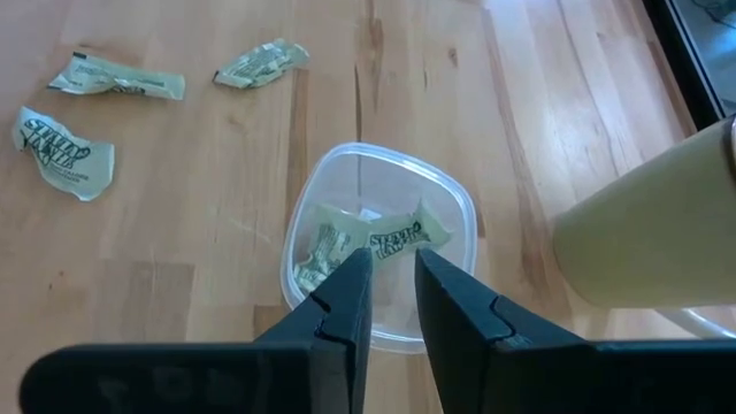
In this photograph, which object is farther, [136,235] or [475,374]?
[136,235]

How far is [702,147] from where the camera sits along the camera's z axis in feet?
0.594

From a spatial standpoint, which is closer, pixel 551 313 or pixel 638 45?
pixel 551 313

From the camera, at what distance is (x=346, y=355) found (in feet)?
0.174

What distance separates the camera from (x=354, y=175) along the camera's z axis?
0.634 ft

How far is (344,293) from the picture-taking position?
3.02 inches

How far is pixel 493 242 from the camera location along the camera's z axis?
9.88 inches

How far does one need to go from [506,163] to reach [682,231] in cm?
11.8

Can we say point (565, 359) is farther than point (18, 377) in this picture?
No

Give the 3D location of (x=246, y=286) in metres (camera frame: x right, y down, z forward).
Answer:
(-0.062, 0.042, 0.194)

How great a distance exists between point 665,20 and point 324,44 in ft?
1.328

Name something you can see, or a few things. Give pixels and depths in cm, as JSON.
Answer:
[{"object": "smaller squarish bin", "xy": [455, 206], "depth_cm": 18.7}]

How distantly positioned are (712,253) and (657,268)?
3.0 cm

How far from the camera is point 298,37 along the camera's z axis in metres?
0.263

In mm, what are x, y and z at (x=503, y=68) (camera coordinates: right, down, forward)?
(116, -116, 318)

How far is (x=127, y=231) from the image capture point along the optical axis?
18.6 centimetres

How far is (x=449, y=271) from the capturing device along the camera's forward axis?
0.091 m

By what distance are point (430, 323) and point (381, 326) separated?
116 mm
